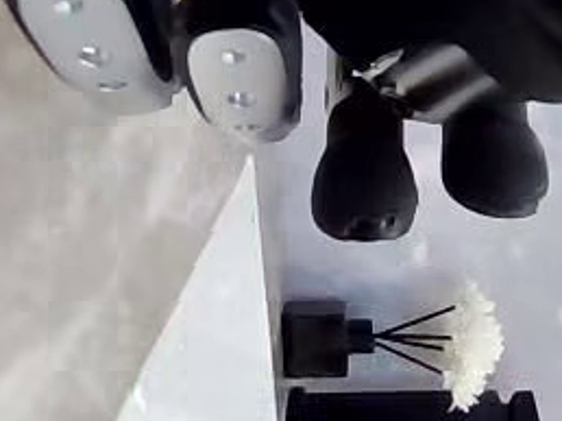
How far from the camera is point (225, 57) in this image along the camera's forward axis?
0.100 meters

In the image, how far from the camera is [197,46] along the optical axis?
0.098 metres

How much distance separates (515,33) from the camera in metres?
0.067

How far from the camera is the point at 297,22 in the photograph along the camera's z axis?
9.9cm

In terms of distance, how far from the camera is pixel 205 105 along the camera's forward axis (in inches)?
4.62

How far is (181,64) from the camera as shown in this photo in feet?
0.344

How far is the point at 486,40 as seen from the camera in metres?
0.073

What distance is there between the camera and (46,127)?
0.492 feet

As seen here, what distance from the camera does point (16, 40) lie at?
135mm
